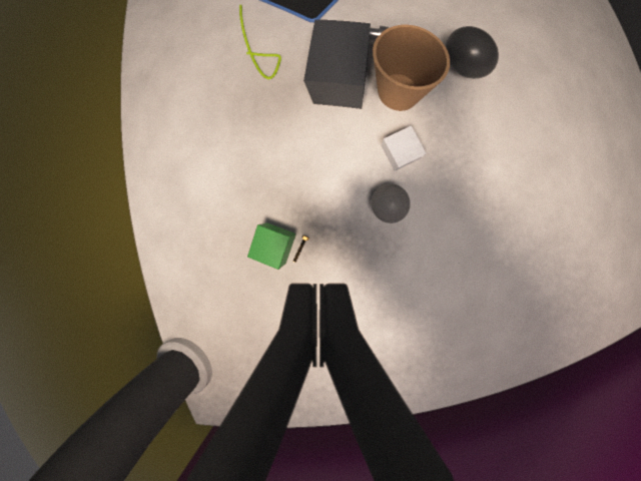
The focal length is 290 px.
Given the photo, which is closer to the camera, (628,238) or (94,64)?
(628,238)

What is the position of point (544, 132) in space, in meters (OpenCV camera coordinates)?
(0.299, -0.144, 0.294)

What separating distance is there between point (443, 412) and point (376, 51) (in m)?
0.508

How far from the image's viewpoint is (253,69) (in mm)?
330

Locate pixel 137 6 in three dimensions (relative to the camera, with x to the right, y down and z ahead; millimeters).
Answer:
(-329, -420, 335)

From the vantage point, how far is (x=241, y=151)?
343 mm

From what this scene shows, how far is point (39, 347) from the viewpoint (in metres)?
1.262

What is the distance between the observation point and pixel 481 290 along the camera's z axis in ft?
1.077

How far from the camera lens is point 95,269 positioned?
109.6 cm

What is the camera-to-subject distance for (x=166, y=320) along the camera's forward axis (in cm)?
38.4

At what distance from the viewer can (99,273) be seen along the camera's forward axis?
3.591 ft

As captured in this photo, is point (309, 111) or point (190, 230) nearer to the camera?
point (309, 111)

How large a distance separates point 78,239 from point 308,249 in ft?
4.546

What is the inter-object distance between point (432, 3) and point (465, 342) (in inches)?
18.21

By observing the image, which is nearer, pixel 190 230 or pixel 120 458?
pixel 120 458

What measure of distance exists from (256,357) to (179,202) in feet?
0.763

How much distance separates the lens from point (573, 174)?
294mm
